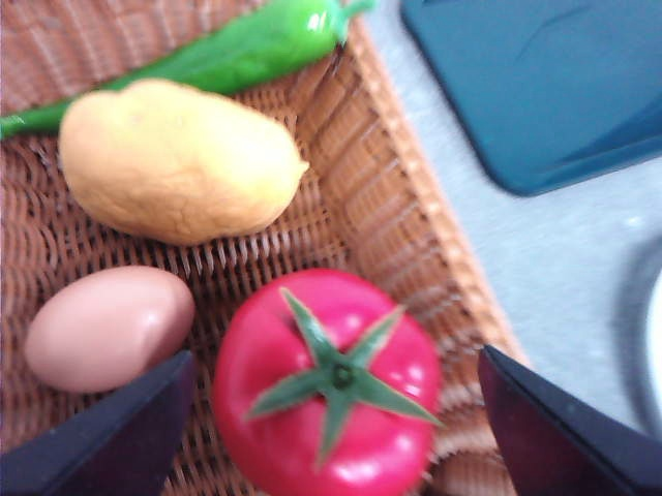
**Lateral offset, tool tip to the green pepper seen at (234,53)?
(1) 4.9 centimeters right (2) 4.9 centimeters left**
2

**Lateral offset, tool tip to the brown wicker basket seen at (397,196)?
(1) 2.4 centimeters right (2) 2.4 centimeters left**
1

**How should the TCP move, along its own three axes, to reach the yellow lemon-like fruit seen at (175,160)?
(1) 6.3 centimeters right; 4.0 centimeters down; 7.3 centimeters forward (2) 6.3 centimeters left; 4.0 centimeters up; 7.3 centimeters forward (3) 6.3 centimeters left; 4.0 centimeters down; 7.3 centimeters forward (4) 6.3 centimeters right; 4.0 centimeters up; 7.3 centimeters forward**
2

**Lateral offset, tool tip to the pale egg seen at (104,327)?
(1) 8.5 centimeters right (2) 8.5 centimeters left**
2

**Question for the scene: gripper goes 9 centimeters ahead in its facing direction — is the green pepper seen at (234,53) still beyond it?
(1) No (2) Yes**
2

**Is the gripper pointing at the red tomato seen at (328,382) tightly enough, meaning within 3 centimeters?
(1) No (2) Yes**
2

